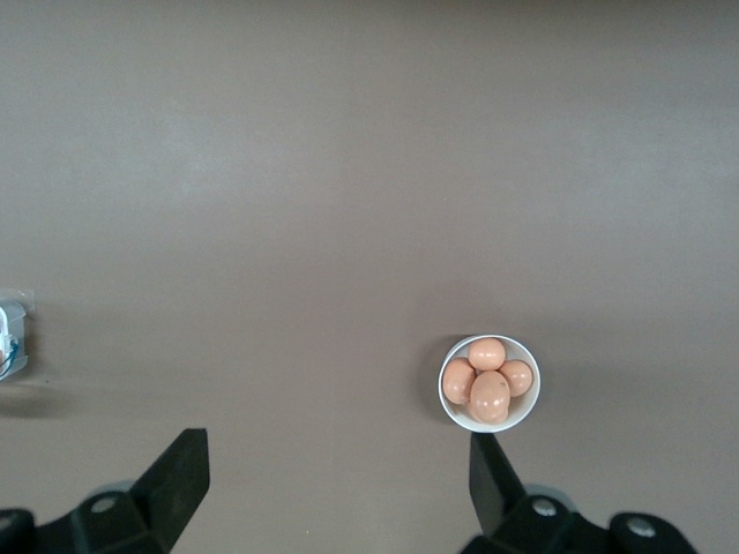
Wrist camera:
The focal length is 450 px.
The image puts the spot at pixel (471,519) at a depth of 58.9 cm.
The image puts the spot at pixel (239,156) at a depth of 52.8 cm.
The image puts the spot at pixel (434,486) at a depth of 58.3 cm.
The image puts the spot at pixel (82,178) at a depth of 53.1 cm.
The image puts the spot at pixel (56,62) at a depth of 51.4 cm.
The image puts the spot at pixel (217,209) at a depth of 53.6 cm.
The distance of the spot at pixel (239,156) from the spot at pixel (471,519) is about 55.2 cm.
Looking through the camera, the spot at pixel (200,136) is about 52.5 cm away.
